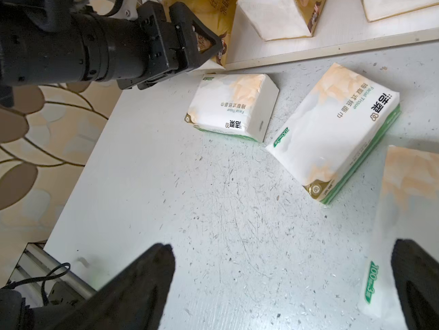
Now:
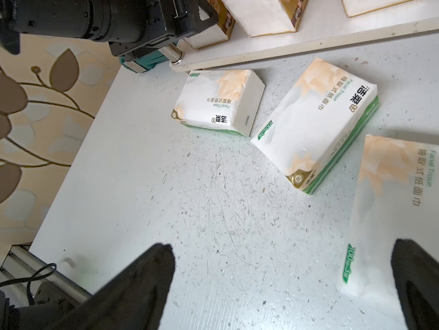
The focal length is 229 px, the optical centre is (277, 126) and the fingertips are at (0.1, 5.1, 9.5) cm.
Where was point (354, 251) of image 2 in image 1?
[378, 269]
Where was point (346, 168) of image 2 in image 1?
[364, 178]
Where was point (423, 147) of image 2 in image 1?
out of view
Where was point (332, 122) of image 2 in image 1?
[352, 131]
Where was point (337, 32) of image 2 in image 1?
[357, 37]
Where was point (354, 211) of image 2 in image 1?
[377, 226]
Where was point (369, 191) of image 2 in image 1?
[393, 206]
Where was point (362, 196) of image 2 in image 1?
[385, 211]
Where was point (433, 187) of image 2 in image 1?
out of view
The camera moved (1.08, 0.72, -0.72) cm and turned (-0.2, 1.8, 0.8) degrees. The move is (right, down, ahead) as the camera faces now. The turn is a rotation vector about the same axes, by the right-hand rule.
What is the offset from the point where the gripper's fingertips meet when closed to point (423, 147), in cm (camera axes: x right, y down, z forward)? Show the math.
Match in image 1: out of view, so can't triangulate
Estimated depth: about 20.4 cm
Right of the camera = (x - centre x) * depth / focal length = (423 - 277) * 20.4 / 229 = 13.0 cm
Down from the camera = (y - centre y) * depth / focal length = (147 - 126) * 20.4 / 229 = 1.9 cm
Offset = (right, down, depth) - fingertips = (13.0, 1.9, 20.4) - (0.1, 5.1, 9.5) = (12.9, -3.2, 10.9) cm
Would closing now pinch that exact spot? no
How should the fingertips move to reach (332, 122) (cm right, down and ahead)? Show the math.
Match in image 1: (352, 131)
Lens distortion: small
Without the rotation = (352, 131) rotated by (0.2, -1.8, -0.8) degrees = (344, 129)
Parallax in x = 344 - 332 = 12 px
Pixels from centre = 344 - 277 = 67 px
Depth = (focal length * move right - pixels from centre * move ahead) / parallax = (229 * 1.08 - 67 * (-0.72)) / 12 = (247.32 - (-48.24)) / 12 = 295.56 / 12 = 24.6 cm
Right of the camera = (x - centre x) * depth / focal length = (332 - 277) * 24.6 / 229 = 5.9 cm
Down from the camera = (y - centre y) * depth / focal length = (122 - 126) * 24.6 / 229 = -0.4 cm
Offset = (right, down, depth) - fingertips = (5.9, -0.4, 24.6) - (0.1, 5.1, 9.5) = (5.8, -5.5, 15.1) cm
Would closing now pinch that exact spot? no
